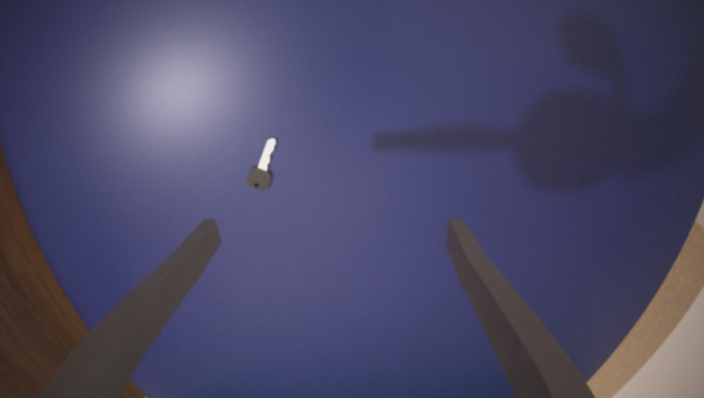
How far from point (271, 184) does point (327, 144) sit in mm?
60

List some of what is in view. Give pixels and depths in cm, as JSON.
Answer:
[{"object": "key", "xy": [261, 171], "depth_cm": 24.8}]

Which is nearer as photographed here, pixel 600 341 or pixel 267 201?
pixel 267 201

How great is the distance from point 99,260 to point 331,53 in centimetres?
36.8

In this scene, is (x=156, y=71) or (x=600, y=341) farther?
(x=600, y=341)

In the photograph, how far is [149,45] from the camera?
0.193 meters

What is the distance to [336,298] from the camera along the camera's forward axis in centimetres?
32.5

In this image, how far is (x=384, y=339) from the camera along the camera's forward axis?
0.365 metres

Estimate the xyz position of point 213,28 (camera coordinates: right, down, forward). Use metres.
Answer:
(-0.107, -0.132, 0.194)

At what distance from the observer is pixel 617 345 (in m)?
0.481

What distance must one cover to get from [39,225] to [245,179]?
34.7 centimetres

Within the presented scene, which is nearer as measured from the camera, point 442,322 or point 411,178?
point 411,178

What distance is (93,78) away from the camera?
19.7 centimetres

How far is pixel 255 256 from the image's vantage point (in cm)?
29.3

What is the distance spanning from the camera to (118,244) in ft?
0.927

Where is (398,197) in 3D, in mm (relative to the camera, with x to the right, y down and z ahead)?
(41, -1, 269)

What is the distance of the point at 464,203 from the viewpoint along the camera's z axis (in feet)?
0.901

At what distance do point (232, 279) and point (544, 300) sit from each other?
0.408m
